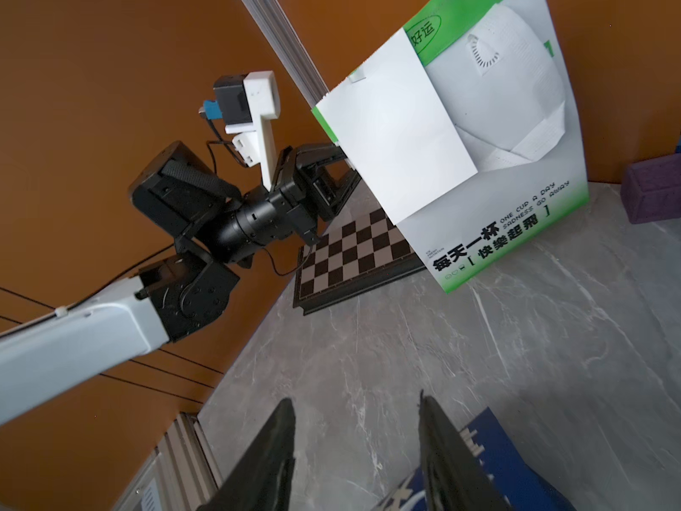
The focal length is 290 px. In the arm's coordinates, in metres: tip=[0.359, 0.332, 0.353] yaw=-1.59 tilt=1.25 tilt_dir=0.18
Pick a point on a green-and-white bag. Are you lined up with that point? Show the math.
Green-and-white bag: pixel (510, 212)
Where the gripper would land, going straight down: (514, 492)
Offset right in the picture ≈ 0.089 m
Offset up in the picture ≈ 0.205 m
Picture right, in the arm's axes = (cos(yaw), sin(yaw)) = (cos(-1.59), sin(-1.59)) = (-0.019, -1.000)
Picture up, in the arm's axes = (-sin(yaw), cos(yaw)) = (1.000, -0.019)
Move = offset right · picture right + offset up · picture up = 0.089 · (-0.019, -1.000) + 0.205 · (1.000, -0.019) = (0.203, -0.093) m
New position = tip + move = (0.359, 0.332) + (0.203, -0.093) = (0.562, 0.239) m
Distance to move = √(0.203² + (-0.093)²) = 0.223 m
Lined up (within 0.02 m)? 0.223 ≥ 0.02, so no
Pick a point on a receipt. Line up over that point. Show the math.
Receipt: pixel (395, 132)
Where the gripper would land, going straight down: (514, 492)
Offset right in the picture ≈ 0.016 m (measured parallel to the ground, though from here the point appears left of the landing spot)
Offset up in the picture ≈ 0.216 m
Picture right, in the arm's axes = (cos(yaw), sin(yaw)) = (cos(-1.59), sin(-1.59)) = (-0.019, -1.000)
Picture up, in the arm's axes = (-sin(yaw), cos(yaw)) = (1.000, -0.019)
Move = offset right · picture right + offset up · picture up = 0.016 · (-0.019, -1.000) + 0.216 · (1.000, -0.019) = (0.216, -0.020) m
New position = tip + move = (0.359, 0.332) + (0.216, -0.020) = (0.575, 0.312) m
Distance to move = √(0.216² + (-0.020)²) = 0.217 m
Lined up to begin with (within 0.02 m)? 0.217 ≥ 0.02, so no
